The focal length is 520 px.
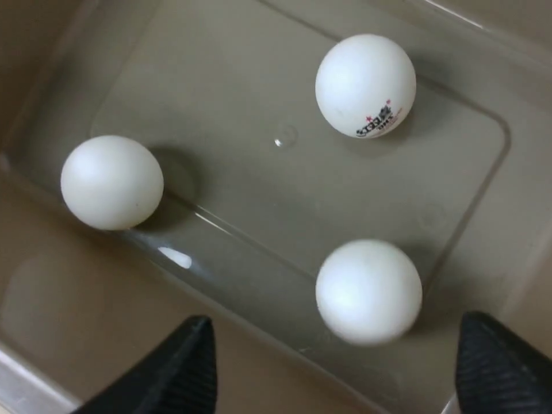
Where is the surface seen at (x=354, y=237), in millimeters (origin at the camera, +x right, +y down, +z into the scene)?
(33, 13, 218)

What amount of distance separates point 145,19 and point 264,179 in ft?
0.32

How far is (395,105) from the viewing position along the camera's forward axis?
0.20 metres

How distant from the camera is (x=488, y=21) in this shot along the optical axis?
0.22 metres

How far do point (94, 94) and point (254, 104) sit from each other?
0.08 m

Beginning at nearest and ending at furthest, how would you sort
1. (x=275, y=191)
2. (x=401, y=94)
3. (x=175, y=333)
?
(x=175, y=333) < (x=401, y=94) < (x=275, y=191)

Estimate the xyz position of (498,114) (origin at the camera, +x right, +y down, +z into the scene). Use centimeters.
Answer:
(9.2, -3.9, 21.1)

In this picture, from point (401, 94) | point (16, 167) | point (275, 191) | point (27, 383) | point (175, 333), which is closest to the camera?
point (175, 333)

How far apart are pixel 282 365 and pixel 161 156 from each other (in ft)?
0.36

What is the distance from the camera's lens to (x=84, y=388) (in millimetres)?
149

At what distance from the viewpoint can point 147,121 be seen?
9.74 inches

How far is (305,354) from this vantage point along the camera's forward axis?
0.22m

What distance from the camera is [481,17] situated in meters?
0.22

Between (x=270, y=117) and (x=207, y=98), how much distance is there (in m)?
0.03

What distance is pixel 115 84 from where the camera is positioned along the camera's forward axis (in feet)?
0.83

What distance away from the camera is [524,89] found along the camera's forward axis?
0.689 feet

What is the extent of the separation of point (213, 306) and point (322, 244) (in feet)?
0.18

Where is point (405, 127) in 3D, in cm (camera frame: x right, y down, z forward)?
(5.5, -3.4, 22.0)

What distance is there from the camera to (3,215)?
0.22m

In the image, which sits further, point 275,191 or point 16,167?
point 16,167

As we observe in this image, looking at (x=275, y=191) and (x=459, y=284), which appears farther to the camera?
(x=275, y=191)

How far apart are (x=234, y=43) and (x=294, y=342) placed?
0.450 ft

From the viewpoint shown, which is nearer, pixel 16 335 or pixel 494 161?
pixel 16 335
